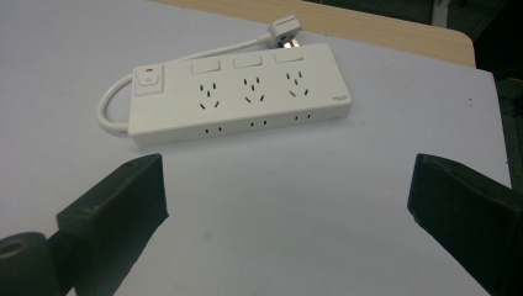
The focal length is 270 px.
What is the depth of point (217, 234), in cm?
22.2
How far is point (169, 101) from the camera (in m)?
0.26
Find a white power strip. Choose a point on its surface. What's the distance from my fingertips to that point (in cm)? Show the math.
Where the fingertips would meet: pixel (282, 163), depth ≈ 11.2 cm
White power strip: pixel (242, 93), depth ≈ 26.2 cm
Ahead = object depth - fingertip depth = 26.2 - 11.2 = 15.0 cm
Right of the fingertips ≈ -2.7 cm
Down from the fingertips ≈ -6.0 cm
Total distance = sqrt(ahead^2 + right^2 + down^2) = sqrt(15.0^2 + (-2.7)^2 + (-6.0)^2) = 16.4 cm
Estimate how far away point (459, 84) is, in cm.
29.8
